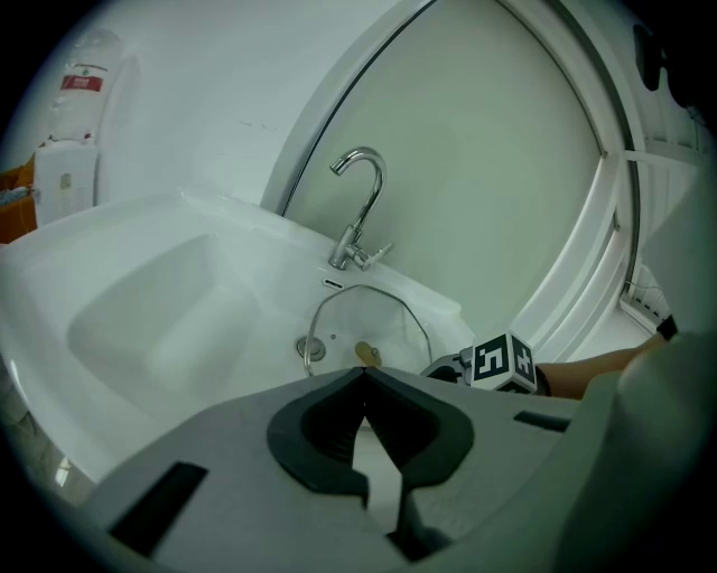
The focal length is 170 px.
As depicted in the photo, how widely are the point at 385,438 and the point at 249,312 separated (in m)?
0.355

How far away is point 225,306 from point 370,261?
32.7 cm

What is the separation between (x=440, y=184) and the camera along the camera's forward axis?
0.511 m

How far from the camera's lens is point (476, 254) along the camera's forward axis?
0.627 meters

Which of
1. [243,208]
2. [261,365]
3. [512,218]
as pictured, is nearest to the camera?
[261,365]

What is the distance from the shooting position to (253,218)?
0.369 m

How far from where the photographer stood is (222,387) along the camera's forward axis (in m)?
0.189

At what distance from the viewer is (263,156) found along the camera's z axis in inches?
12.73

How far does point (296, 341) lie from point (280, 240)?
244 mm

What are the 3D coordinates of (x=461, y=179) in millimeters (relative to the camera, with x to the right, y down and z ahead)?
(369, -389, 504)

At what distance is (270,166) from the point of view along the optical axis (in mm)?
337

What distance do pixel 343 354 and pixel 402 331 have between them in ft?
0.587

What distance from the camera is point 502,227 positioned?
58.1 cm

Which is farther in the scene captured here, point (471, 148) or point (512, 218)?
point (512, 218)

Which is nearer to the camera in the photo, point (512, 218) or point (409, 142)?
point (409, 142)

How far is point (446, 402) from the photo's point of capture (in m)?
0.061

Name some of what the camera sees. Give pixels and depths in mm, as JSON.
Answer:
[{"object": "lid", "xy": [381, 318], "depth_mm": 439}]

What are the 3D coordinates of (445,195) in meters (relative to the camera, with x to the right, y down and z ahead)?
(0.307, -0.326, 0.527)
